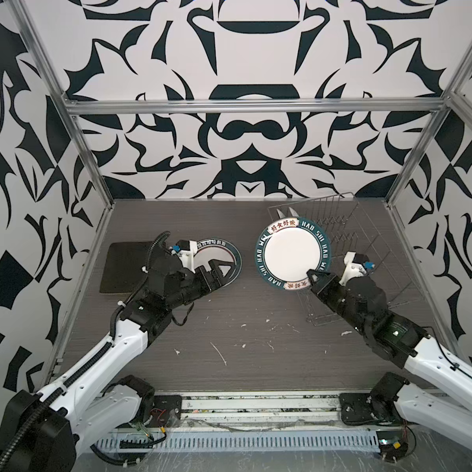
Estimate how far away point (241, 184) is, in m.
1.24
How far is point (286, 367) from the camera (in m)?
0.83
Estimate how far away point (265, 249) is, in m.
0.82
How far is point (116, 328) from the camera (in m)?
0.54
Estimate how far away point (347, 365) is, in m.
0.83
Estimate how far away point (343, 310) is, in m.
0.64
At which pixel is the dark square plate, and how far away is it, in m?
(115, 253), 1.049 m
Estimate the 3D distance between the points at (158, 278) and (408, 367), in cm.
48.9
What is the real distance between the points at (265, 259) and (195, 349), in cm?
33.3
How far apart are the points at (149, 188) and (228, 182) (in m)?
0.33
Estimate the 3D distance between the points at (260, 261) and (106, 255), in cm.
57.2
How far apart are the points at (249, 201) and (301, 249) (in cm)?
53.6
